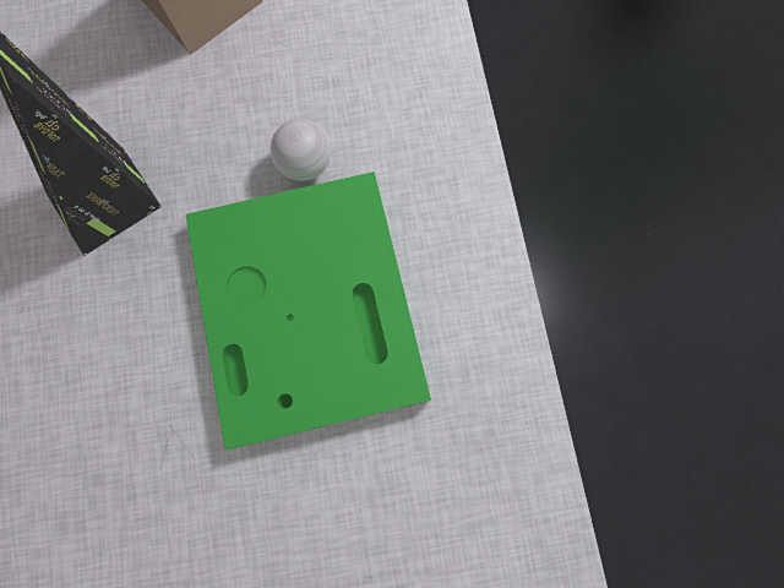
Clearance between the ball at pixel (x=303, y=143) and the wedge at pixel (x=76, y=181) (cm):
8.7 centimeters
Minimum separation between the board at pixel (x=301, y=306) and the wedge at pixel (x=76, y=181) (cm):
2.7 centimeters
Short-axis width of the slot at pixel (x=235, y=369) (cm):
1.3 centimeters
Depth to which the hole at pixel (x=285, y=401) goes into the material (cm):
1.0 centimeters
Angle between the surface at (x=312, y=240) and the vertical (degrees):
90 deg
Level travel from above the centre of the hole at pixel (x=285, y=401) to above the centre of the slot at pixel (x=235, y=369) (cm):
3.9 centimeters
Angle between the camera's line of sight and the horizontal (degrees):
78 deg
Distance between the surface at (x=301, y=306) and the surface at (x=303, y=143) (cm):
10.7 centimeters
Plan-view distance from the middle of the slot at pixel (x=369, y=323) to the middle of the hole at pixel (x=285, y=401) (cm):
7.3 centimeters
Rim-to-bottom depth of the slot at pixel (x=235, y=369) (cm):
0.9 centimeters
